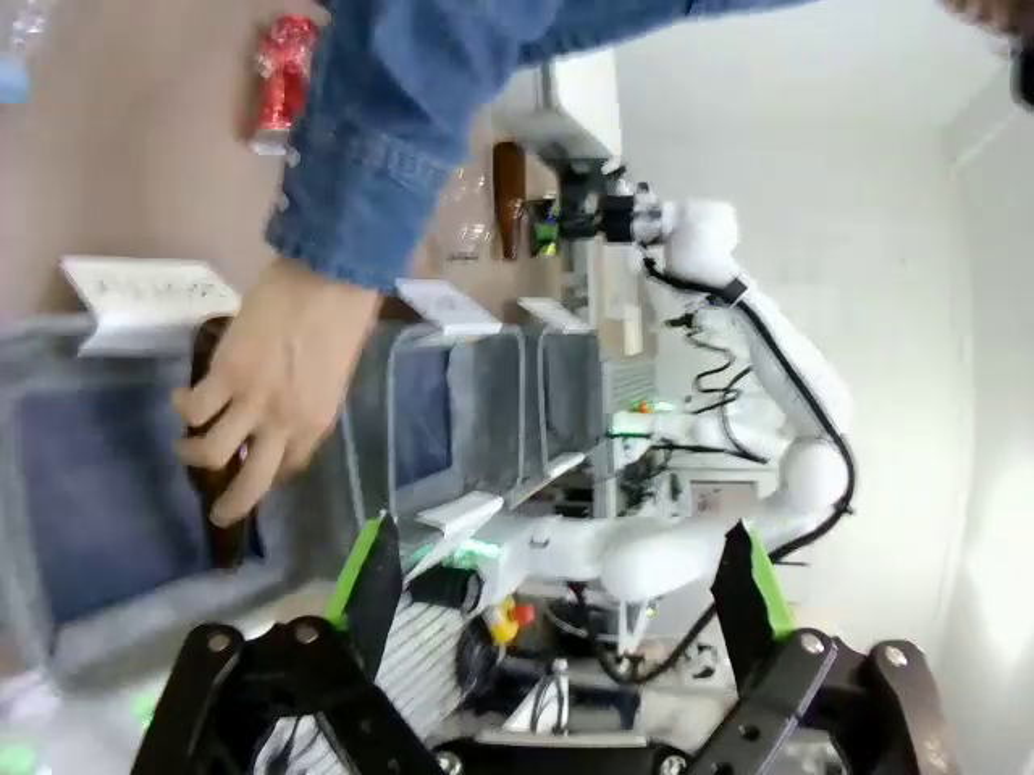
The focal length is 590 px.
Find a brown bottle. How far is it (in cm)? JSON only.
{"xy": [508, 154], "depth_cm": 88.5}
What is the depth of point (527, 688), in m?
1.209
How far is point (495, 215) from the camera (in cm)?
90.5
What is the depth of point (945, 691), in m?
2.594
